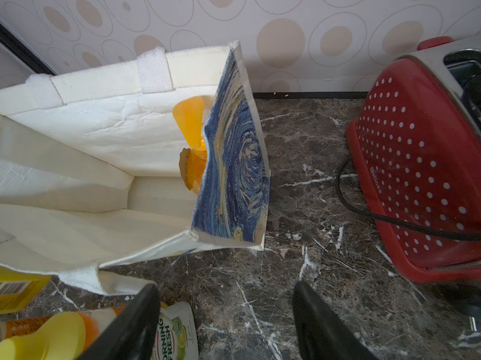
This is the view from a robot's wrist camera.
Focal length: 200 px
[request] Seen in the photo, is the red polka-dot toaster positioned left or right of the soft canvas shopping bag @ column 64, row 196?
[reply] right
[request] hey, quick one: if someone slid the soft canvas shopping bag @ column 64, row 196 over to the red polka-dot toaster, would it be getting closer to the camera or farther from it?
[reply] closer
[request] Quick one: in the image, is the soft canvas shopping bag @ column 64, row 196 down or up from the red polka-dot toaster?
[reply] down
